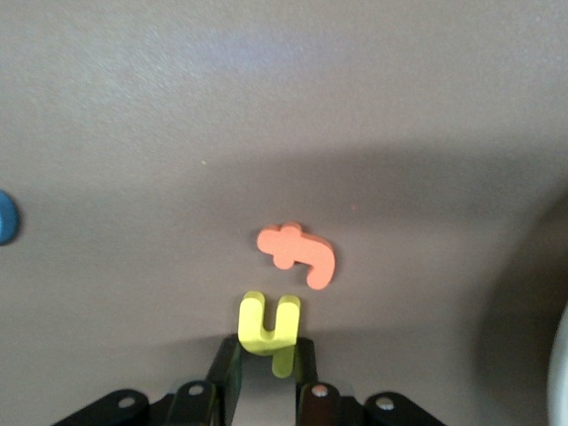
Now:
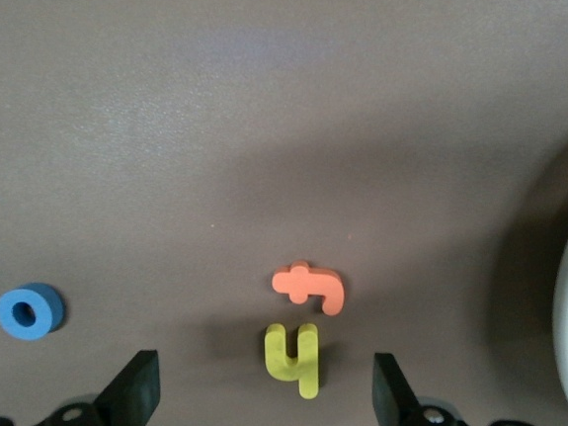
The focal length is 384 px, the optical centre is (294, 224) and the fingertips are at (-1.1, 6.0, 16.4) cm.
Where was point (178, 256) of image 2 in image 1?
[158, 189]
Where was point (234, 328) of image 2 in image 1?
[208, 284]
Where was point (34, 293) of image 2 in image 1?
out of view
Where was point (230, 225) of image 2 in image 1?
[223, 166]
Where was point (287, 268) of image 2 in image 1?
[278, 227]
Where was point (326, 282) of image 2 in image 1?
[317, 250]
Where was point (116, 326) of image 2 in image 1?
[73, 254]
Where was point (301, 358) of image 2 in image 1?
[278, 333]
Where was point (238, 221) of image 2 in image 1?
[233, 163]
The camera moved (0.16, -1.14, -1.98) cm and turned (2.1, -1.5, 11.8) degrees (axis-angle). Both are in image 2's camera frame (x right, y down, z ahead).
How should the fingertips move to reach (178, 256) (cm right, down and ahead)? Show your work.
Same point in image 1: (158, 189)
Lens distortion: small
With the camera's turn undone = (158, 189) rotated by (-2.1, 1.5, -11.8) degrees = (167, 231)
Parallax in y = 231 − 256 = -25 px
Pixels from centre = 231 − 224 = 7 px
Depth = (focal length × move down − pixels from centre × move ahead) / parallax = (384 × (-1.14) − 7 × (-1.98)) / (-25) = (-437.76 − (-13.86)) / (-25) = -423.9 / (-25) = 17.0 cm
Right of the camera = (x − centre x) × depth / focal length = (178 − 294) × 17.0 / 384 = -5.1 cm
Down from the camera = (y − centre y) × depth / focal length = (256 − 224) × 17.0 / 384 = 1.4 cm
Offset = (right, down, depth) − fingertips = (-5.1, 1.4, 17.0) − (-1.1, 6.0, 16.4) = (-4.0, -4.6, 0.6) cm
Is that point where the fingertips would close? no
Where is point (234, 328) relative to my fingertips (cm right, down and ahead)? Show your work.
Same point in image 1: (208, 284)
Lens distortion: small
With the camera's turn undone = (208, 284) rotated by (-2.1, 1.5, -11.8) degrees = (233, 313)
Parallax in y = 313 − 328 = -15 px
Pixels from centre = 313 − 224 = 89 px
Depth = (focal length × move down − pixels from centre × move ahead) / parallax = (384 × (-1.14) − 89 × (-1.98)) / (-15) = (-437.76 − (-176.22)) / (-15) = -261.54 / (-15) = 17.4 cm
Right of the camera = (x − centre x) × depth / focal length = (234 − 294) × 17.4 / 384 = -2.7 cm
Down from the camera = (y − centre y) × depth / focal length = (328 − 224) × 17.4 / 384 = 4.7 cm
Offset = (right, down, depth) − fingertips = (-2.7, 4.7, 17.4) − (-1.1, 6.0, 16.4) = (-1.6, -1.3, 1.0) cm
Is that point where the fingertips would close? maybe
